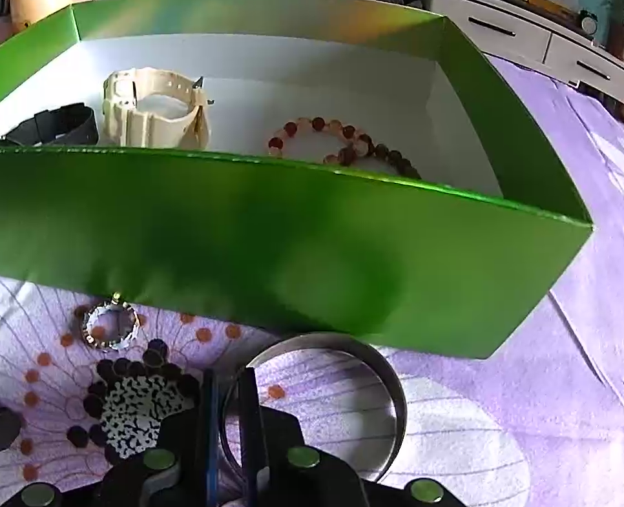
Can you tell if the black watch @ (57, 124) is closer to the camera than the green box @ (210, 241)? No
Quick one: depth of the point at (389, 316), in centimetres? 12.6 centimetres
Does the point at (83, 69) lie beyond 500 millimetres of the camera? No
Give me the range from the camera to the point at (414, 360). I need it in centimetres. 14.1 centimetres
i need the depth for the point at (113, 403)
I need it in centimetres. 11.4 centimetres
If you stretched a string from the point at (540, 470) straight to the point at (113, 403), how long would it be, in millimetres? 159 millimetres
